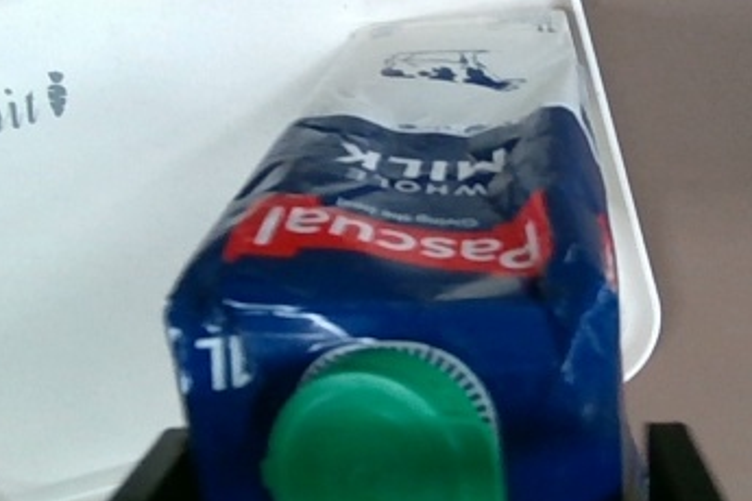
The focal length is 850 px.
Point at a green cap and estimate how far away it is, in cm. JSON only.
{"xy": [380, 465], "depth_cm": 11.9}
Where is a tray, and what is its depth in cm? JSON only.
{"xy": [42, 269], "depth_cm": 32.6}
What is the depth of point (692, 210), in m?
0.328
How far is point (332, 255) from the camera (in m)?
0.138
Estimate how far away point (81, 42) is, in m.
0.303
